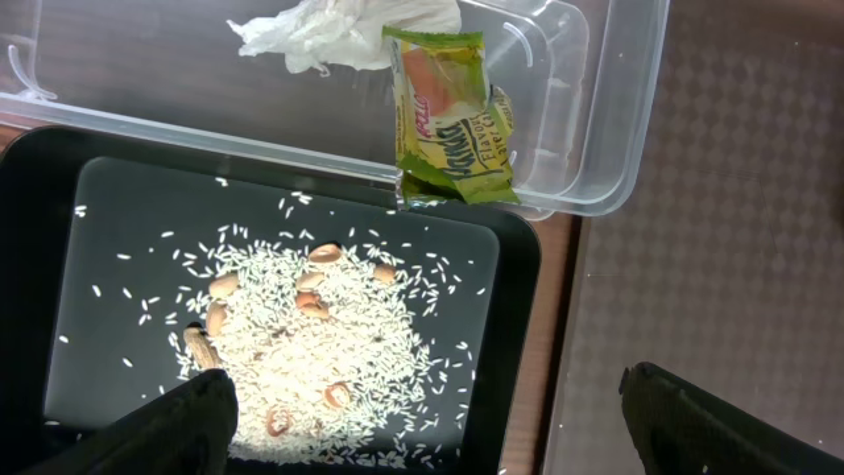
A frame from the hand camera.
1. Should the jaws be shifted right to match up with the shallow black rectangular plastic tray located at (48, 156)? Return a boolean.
false
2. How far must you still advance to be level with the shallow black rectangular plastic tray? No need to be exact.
13 centimetres
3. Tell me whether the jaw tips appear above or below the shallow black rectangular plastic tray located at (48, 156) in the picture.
below
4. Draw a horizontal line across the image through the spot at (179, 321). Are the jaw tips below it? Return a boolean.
true
